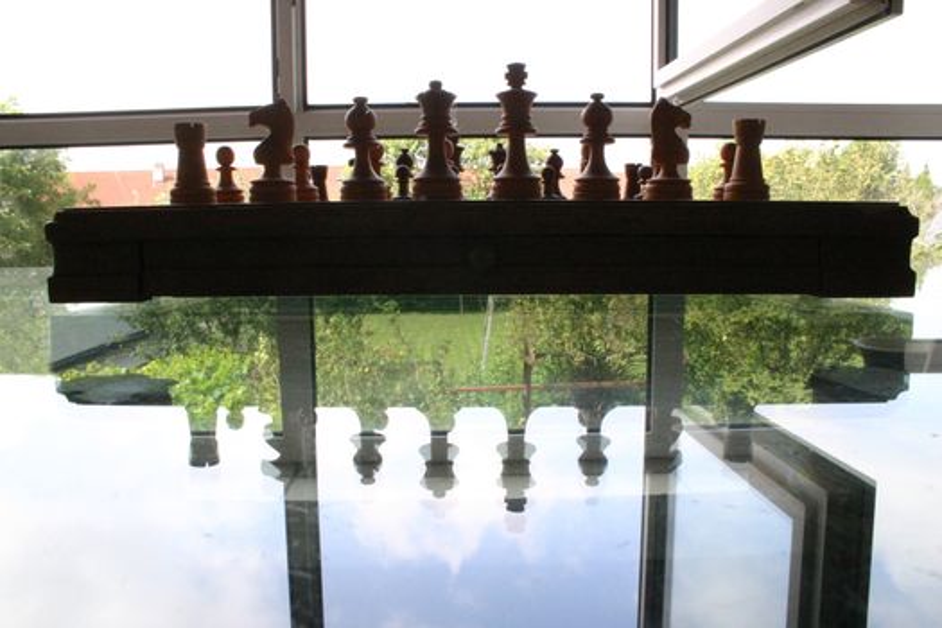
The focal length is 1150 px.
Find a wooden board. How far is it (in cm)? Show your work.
Position in the image: (478, 252)
Opposite edges: (54, 252), (908, 244)
Size in the image = √((908 - 54)² + (252 - 244)²) = 854 px
Real size ≈ 49.1 cm
Distance from the camera = focal length × real size / size in the image = 1150 × 49.1 / 854 = 66.1 cm
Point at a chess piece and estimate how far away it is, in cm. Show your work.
Position in the image: (515, 137)
Opposite edges: (515, 63), (515, 198)
Size in the image = 198 - 63 = 135 px
Real size ≈ 8.1 cm
Distance from the camera = focal length × real size / size in the image = 1150 × 8.1 / 135 = 69.0 cm
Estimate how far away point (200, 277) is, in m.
0.666
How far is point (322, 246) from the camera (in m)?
0.659
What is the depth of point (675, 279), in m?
0.658
